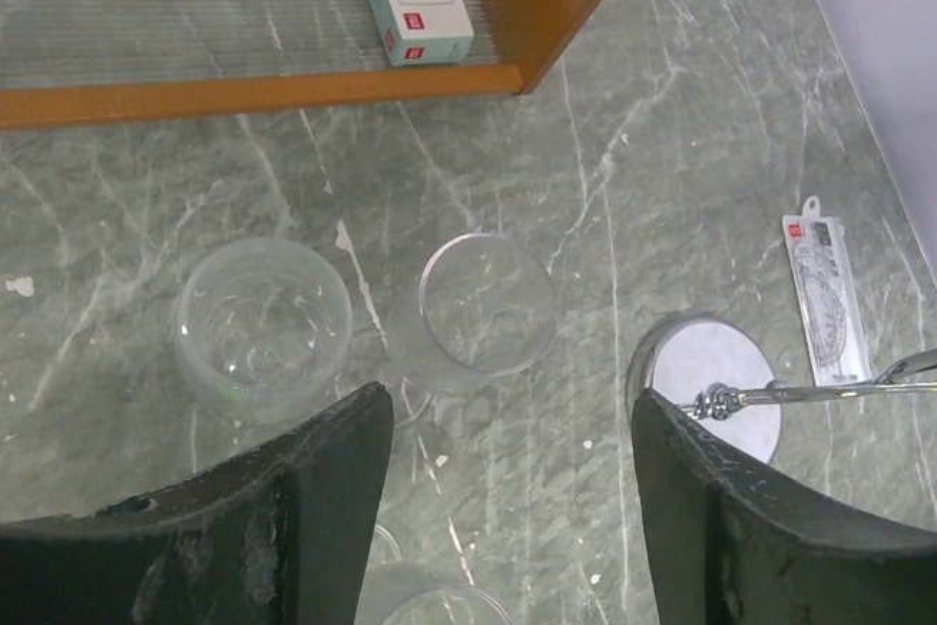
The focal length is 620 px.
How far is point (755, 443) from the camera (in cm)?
50.8
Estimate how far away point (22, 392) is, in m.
0.329
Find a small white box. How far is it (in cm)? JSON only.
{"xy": [417, 3], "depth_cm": 42.3}
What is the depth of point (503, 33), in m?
0.479
